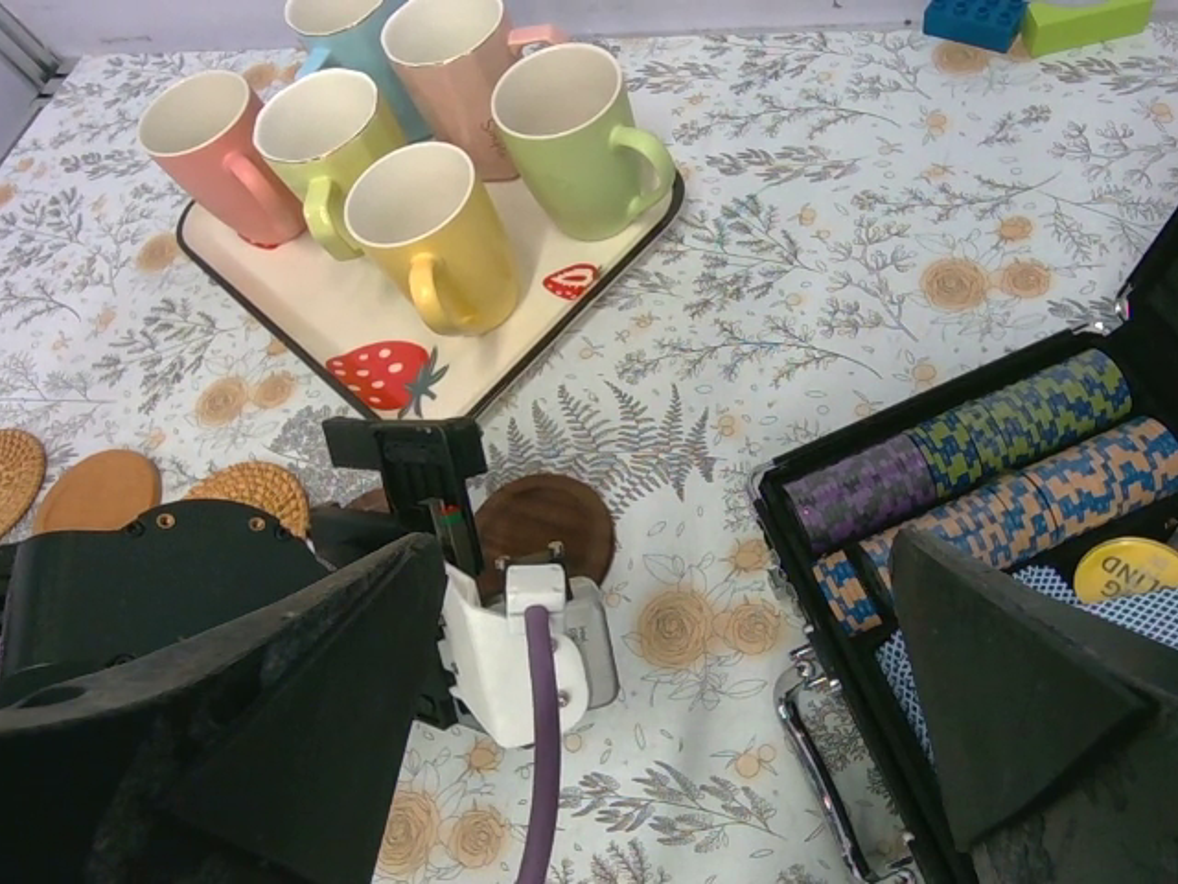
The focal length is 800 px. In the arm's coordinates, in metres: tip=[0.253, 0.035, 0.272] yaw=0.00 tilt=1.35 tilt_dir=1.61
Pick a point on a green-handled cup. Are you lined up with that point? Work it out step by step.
Green-handled cup: at (589, 161)
Spot straight below the gripper: (787, 739)
Error right in the picture ≈ -0.088 m
Error up in the picture ≈ 0.317 m
Picture right, in the arm's axes = (cos(yaw), sin(yaw)) = (cos(0.00), sin(0.00)) = (1.000, 0.000)
Picture up, in the arm's axes = (-sin(yaw), cos(yaw)) = (0.000, 1.000)
Move = error right × picture right + error up × picture up = -0.088 × (1.000, 0.000) + 0.317 × (0.000, 1.000) = (-0.088, 0.317) m
Goal = tip + move = (0.253, 0.035) + (-0.088, 0.317) = (0.165, 0.352) m
Distance to move = √((-0.088)² + 0.317²) = 0.329 m
Lined up (within 0.02 m)? 0.329 ≥ 0.02, so no
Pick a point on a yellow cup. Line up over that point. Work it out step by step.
Yellow cup: at (459, 284)
Spot straight below the gripper: (787, 739)
Error right in the picture ≈ -0.171 m
Error up in the picture ≈ 0.253 m
Picture right, in the arm's axes = (cos(yaw), sin(yaw)) = (cos(0.00), sin(0.00)) = (1.000, 0.000)
Picture up, in the arm's axes = (-sin(yaw), cos(yaw)) = (0.000, 1.000)
Move = error right × picture right + error up × picture up = -0.171 × (1.000, 0.000) + 0.253 × (0.000, 1.000) = (-0.171, 0.253) m
Goal = tip + move = (0.253, 0.035) + (-0.171, 0.253) = (0.082, 0.288) m
Distance to move = √((-0.171)² + 0.253²) = 0.305 m
Lined up already (within 0.02 m)? 0.305 ≥ 0.02, so no
